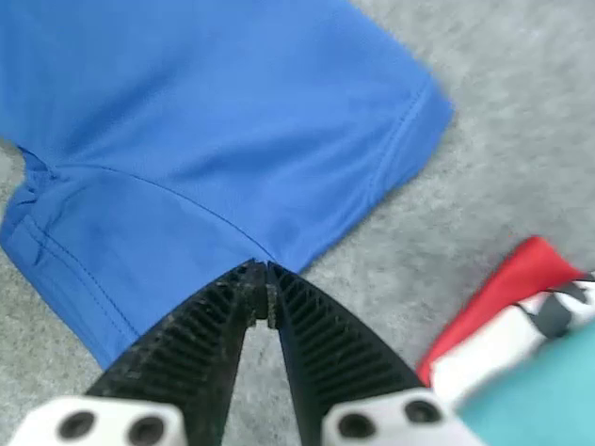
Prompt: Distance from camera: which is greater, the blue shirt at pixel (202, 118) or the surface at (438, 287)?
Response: The surface at (438, 287)

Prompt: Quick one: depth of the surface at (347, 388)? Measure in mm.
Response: 86 mm

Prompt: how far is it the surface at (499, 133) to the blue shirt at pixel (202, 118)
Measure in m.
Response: 0.162 m

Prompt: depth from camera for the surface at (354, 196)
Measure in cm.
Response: 22.7 cm

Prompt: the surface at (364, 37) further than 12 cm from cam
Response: Yes

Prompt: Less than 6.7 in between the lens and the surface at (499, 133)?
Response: No

